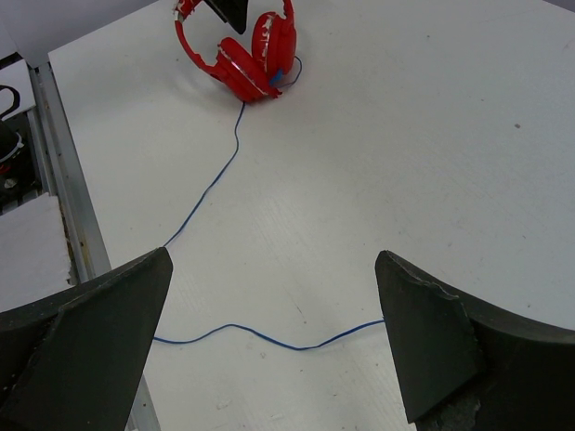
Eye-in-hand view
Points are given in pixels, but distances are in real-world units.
Judging from the image, how far is the point at <352, 410> from the point at <503, 115>?
369 millimetres
How far from the camera would you say the point at <503, 115> is?
428 millimetres
i need the depth for the point at <128, 125>
556 millimetres
